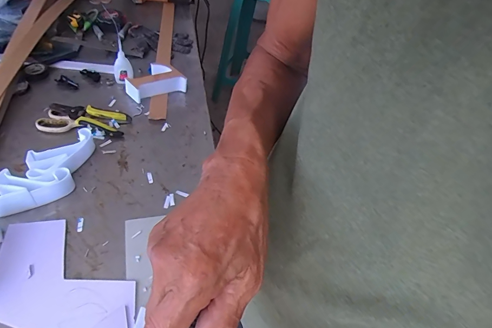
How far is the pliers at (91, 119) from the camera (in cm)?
70.5
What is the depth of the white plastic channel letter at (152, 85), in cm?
78.6
